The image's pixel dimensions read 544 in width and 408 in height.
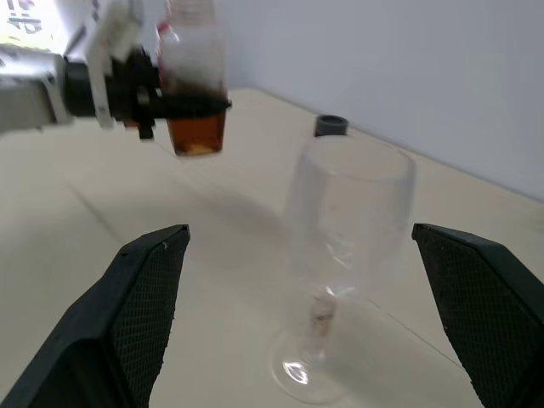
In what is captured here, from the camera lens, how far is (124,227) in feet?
1.239

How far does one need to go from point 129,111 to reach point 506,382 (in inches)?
11.35

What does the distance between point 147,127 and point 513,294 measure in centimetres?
28.9

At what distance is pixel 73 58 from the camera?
0.256m

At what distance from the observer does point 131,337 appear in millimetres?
63

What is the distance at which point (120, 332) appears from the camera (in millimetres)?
60

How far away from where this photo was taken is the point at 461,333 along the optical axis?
0.078 metres

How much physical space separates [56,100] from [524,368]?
31.0 cm

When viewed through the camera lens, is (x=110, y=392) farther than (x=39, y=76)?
No

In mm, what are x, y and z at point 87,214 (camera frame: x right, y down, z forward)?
(-215, 12, 392)

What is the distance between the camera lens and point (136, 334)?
0.066 metres

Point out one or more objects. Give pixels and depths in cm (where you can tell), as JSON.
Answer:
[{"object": "drink", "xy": [197, 131], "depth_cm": 30.2}, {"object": "bottle", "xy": [194, 81], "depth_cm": 26.7}, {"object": "wine glass", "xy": [344, 256]}]

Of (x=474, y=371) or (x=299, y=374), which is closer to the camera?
(x=474, y=371)

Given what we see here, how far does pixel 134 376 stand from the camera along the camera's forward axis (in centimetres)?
6.4

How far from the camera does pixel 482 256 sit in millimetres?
73

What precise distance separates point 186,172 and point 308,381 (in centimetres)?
34.3

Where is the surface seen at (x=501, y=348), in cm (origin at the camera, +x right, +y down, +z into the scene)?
(4.7, 2.9, 6.6)
